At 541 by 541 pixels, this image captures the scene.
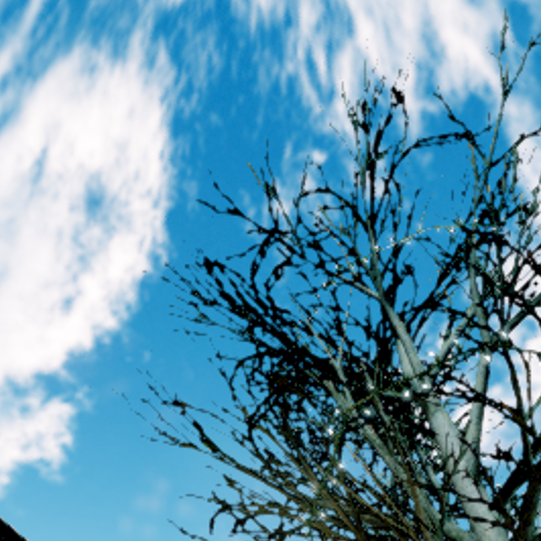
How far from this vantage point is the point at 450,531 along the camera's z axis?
4730 mm

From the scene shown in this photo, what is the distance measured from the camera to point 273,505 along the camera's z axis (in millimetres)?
5022

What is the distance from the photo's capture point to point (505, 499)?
188 inches

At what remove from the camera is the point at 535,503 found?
439 centimetres

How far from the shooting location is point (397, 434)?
4.04 m

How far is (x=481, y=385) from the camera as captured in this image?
526 cm
